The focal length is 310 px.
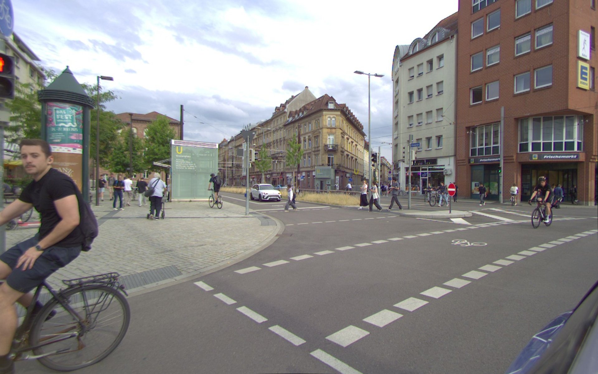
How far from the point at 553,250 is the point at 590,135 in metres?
27.1

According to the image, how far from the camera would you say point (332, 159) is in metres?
66.6

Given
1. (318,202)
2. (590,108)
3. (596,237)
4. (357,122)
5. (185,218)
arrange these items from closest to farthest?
(596,237)
(185,218)
(318,202)
(590,108)
(357,122)

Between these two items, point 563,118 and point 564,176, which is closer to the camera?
point 563,118

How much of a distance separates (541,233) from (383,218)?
5593 millimetres

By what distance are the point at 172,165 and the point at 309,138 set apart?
44548 millimetres

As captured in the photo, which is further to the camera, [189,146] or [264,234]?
[189,146]

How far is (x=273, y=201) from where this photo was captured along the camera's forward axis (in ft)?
85.9

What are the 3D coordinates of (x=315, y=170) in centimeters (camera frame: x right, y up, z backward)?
(407, 241, -6201)

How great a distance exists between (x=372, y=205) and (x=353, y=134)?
58.4 metres

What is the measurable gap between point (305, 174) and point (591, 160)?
4590 cm

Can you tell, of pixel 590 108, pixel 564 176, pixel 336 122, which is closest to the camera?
pixel 590 108

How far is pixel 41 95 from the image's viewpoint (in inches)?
428

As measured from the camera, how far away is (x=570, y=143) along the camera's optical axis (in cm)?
2594

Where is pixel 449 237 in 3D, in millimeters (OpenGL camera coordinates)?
(4375, -1472, -8743)

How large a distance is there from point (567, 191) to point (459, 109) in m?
11.9

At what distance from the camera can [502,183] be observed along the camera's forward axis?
2759 cm

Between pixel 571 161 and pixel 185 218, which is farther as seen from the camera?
pixel 571 161

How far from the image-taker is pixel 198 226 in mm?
10812

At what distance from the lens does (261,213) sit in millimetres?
16763

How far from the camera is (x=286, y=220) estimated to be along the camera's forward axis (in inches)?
525

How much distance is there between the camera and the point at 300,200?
81.9ft

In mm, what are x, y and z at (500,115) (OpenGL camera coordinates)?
(19091, 6053, -28665)
